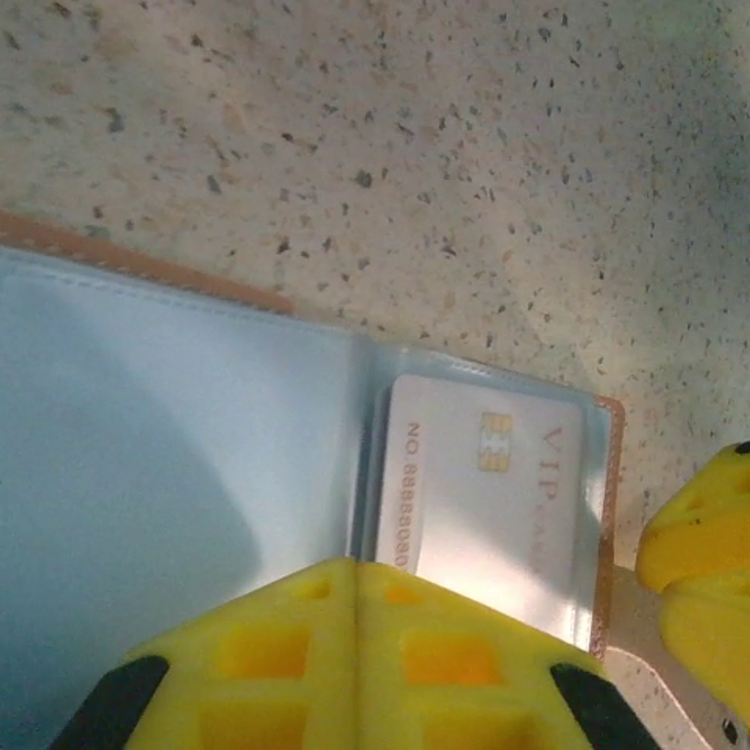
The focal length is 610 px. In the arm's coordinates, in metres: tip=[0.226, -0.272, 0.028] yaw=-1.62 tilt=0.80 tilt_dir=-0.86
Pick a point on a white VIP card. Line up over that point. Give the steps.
White VIP card: at (482, 499)
Going straight down, the gripper lands at: (298, 571)
Error right in the picture: about 0.033 m
Error up in the picture: about 0.012 m
Picture right, in the arm's axes = (cos(yaw), sin(yaw)) = (cos(-1.62), sin(-1.62)) = (-0.049, -0.999)
Picture up, in the arm's axes = (-sin(yaw), cos(yaw)) = (0.999, -0.049)
Move = error right * picture right + error up * picture up = 0.033 * (-0.049, -0.999) + 0.012 * (0.999, -0.049) = (0.010, -0.034) m
New position = tip + move = (0.226, -0.272) + (0.010, -0.034) = (0.236, -0.306) m
Distance to move = sqrt(0.010^2 + (-0.034)^2) = 0.035 m
Lined up already (within 0.02 m)? 0.035 >= 0.02, so no
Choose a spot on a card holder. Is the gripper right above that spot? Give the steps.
Card holder: at (149, 452)
Going straight down, the gripper lands at: (298, 571)
Error right in the picture: about -0.028 m
Error up in the picture: about 0.023 m
Picture right, in the arm's axes = (cos(yaw), sin(yaw)) = (cos(-1.62), sin(-1.62)) = (-0.049, -0.999)
Picture up, in the arm's axes = (-sin(yaw), cos(yaw)) = (0.999, -0.049)
Move = error right * picture right + error up * picture up = -0.028 * (-0.049, -0.999) + 0.023 * (0.999, -0.049) = (0.024, 0.027) m
New position = tip + move = (0.226, -0.272) + (0.024, 0.027) = (0.250, -0.245) m
Distance to move = sqrt(0.024^2 + 0.027^2) = 0.036 m
Lined up (within 0.02 m)? 0.036 >= 0.02, so no
